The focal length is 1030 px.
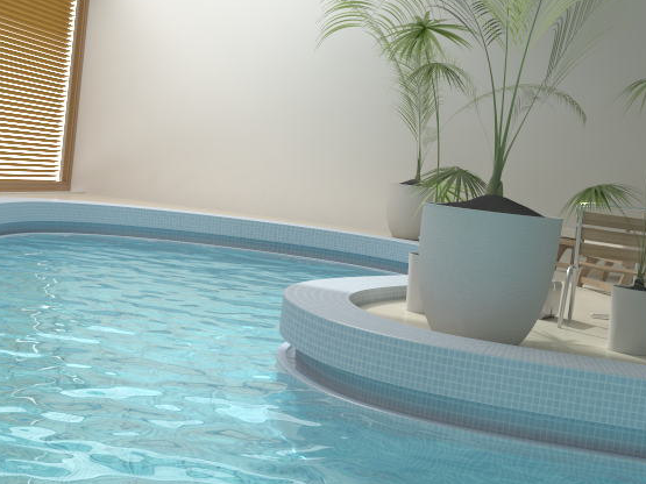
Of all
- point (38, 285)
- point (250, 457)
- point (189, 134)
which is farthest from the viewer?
point (189, 134)

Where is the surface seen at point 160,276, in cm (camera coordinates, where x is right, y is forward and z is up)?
(-130, 815, -27)

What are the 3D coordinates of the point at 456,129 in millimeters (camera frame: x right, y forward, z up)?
(1683, 13263, 1423)

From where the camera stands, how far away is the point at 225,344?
558cm

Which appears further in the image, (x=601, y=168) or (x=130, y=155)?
(x=130, y=155)

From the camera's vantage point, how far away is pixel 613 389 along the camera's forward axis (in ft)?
13.8

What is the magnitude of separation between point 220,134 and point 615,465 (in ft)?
33.7

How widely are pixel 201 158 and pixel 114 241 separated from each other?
11.7 ft

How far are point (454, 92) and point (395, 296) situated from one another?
729 cm

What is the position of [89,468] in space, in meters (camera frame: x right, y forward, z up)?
(-0.73, 3.20, -0.71)

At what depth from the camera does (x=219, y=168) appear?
13.8 meters

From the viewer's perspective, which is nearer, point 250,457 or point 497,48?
point 250,457

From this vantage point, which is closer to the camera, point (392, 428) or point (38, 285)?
point (392, 428)

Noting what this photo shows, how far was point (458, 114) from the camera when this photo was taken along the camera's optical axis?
522 inches

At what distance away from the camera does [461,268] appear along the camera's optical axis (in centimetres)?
479

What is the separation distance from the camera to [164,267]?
8.82 metres

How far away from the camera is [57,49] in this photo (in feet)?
45.5

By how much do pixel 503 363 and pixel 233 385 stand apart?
1.19 metres

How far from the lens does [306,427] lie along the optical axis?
13.3 feet

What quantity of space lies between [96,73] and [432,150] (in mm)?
4738

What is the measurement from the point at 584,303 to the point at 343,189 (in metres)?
6.30

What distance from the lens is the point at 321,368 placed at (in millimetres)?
4943

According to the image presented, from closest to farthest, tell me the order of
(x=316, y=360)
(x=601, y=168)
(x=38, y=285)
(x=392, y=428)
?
(x=392, y=428)
(x=316, y=360)
(x=38, y=285)
(x=601, y=168)
